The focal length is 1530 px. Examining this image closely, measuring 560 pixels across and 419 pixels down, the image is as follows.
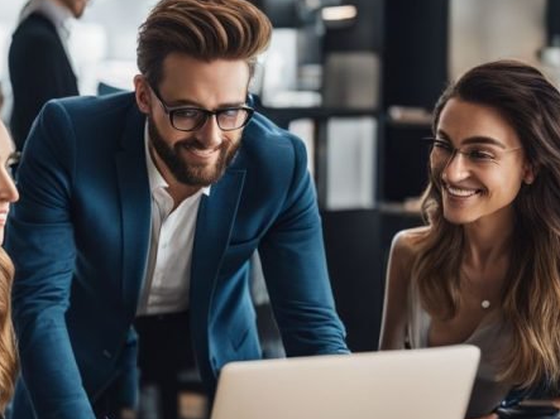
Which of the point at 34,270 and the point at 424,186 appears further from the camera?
the point at 424,186

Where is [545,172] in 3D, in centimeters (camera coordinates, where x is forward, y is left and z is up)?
(291, -49, 7)

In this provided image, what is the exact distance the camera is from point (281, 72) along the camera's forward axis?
7.59m

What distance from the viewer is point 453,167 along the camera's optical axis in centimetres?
287

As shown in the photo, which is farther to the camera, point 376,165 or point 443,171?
point 376,165

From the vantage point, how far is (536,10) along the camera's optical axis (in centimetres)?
728

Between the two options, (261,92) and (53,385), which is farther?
(261,92)

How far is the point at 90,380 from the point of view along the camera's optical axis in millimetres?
3036

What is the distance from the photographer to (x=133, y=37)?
7.87 m

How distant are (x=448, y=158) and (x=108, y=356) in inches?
30.2

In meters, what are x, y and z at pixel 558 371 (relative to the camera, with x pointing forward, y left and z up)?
(2.75, -0.49, -0.29)

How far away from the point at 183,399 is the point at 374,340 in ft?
4.81

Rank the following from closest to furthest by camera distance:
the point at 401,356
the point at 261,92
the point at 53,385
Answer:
the point at 401,356 → the point at 53,385 → the point at 261,92

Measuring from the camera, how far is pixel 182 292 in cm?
310

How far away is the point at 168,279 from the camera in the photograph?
307 centimetres

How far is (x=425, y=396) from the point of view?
75.5 inches

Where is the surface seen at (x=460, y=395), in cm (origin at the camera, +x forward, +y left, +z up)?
(197, -23, -24)

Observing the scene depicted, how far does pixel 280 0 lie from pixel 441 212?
4.82 metres

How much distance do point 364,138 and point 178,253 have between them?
4416mm

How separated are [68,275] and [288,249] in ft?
1.47

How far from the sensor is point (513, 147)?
290 cm

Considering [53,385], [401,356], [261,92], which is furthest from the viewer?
[261,92]

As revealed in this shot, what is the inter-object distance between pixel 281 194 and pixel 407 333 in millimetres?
374
